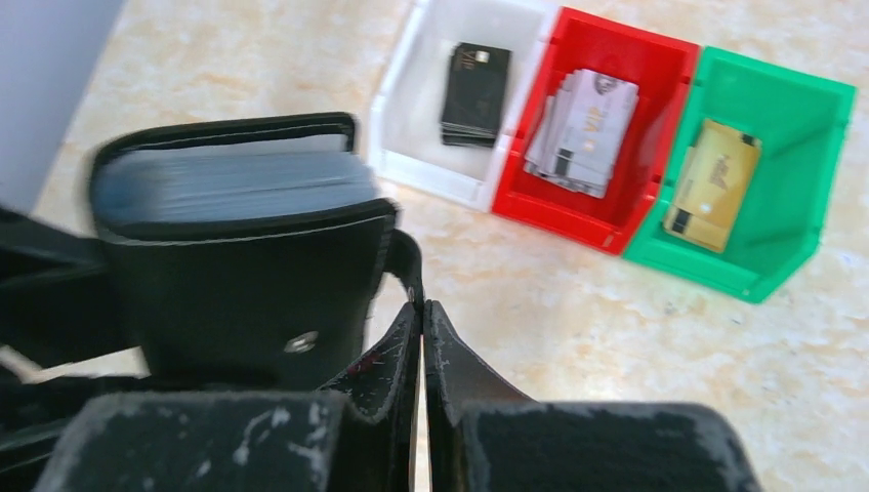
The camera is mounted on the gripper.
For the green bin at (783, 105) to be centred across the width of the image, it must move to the left.
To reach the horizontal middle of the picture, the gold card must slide left.
